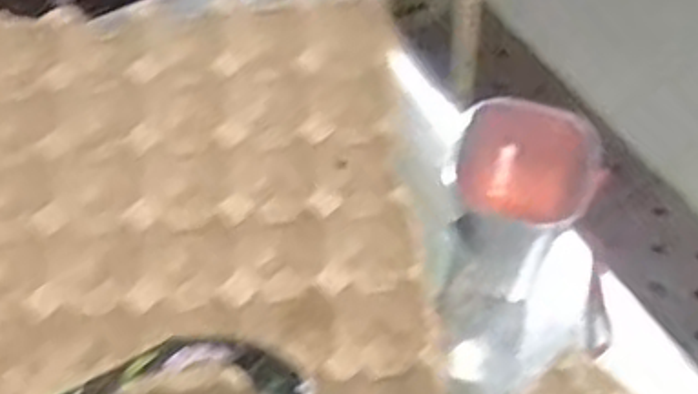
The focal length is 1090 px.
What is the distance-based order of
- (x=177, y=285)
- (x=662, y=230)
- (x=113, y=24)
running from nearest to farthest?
(x=177, y=285) → (x=113, y=24) → (x=662, y=230)

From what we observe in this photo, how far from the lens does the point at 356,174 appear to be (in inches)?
24.38

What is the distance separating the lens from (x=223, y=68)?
2.108ft

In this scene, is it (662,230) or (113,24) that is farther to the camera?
(662,230)

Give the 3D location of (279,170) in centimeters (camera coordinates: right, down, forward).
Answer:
(-4.0, -1.5, 62.7)

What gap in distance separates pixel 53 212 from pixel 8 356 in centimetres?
8.3

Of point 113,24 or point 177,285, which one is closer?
point 177,285

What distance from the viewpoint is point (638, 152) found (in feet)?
5.985

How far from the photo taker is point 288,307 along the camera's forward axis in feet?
1.882

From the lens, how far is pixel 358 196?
61.9 cm

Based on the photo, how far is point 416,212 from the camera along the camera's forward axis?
0.606 metres

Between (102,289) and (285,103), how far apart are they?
0.504ft

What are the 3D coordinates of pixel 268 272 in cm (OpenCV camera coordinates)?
(-4.5, 4.2, 60.6)

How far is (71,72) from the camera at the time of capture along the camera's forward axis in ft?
2.146

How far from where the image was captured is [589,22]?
197.2 cm

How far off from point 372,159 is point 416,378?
133 mm

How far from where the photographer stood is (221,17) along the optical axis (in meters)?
0.676

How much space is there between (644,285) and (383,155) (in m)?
1.115

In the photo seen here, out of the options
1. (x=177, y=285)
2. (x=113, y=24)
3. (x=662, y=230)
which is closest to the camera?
(x=177, y=285)

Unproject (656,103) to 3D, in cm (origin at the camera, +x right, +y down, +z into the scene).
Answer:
(50.4, -15.3, 177.7)

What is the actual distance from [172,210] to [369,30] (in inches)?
6.83

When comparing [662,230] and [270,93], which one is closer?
[270,93]

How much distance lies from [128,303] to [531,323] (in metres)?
0.345
